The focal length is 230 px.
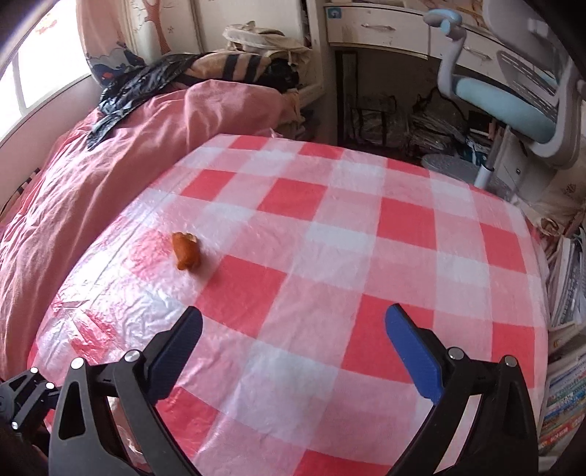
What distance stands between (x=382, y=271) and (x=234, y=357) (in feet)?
0.393

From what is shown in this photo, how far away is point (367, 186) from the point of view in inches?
8.64

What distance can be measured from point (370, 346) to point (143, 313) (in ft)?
0.569

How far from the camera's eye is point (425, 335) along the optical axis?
3.00 inches

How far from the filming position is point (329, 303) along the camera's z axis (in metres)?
0.147

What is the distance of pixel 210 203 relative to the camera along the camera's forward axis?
22.8 centimetres

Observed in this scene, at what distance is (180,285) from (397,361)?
0.169 meters

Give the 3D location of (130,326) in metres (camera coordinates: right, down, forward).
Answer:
(-0.134, 0.066, 0.143)

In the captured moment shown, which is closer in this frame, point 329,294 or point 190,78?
point 329,294

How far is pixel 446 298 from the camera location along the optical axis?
0.442ft

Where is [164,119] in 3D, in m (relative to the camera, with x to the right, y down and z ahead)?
(-0.256, -0.254, 0.348)

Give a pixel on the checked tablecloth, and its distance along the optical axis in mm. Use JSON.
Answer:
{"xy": [330, 227], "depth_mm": 190}

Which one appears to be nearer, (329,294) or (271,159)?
(329,294)

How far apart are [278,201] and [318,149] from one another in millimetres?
113

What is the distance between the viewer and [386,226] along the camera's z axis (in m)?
0.184

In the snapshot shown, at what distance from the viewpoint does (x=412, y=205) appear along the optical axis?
19.8 centimetres

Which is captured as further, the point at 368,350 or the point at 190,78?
the point at 190,78

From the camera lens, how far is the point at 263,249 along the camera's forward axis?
182 mm
